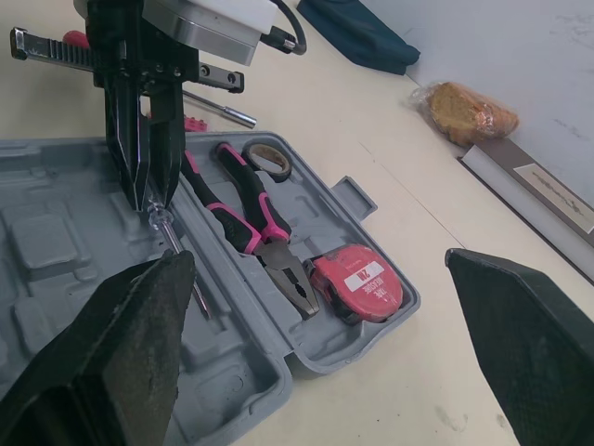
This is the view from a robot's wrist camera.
If I'm looking through this camera, how far away is the red tape measure at pixel (356, 288)?
A. 158 millimetres
B. 240 millimetres
C. 365 millimetres
-> B. 240 millimetres
What is the depth value of the spot at pixel (494, 373)?
A. 142 millimetres
B. 22 millimetres
C. 41 millimetres
D. 77 millimetres
-> D. 77 millimetres
i need the depth for the spot at pixel (521, 358)
A. 43 millimetres
B. 68 millimetres
C. 17 millimetres
D. 27 millimetres
-> B. 68 millimetres
Which one is less deep in the scene, the spot at pixel (85, 50) or the spot at pixel (518, 143)?
A. the spot at pixel (518, 143)
B. the spot at pixel (85, 50)
-> B. the spot at pixel (85, 50)
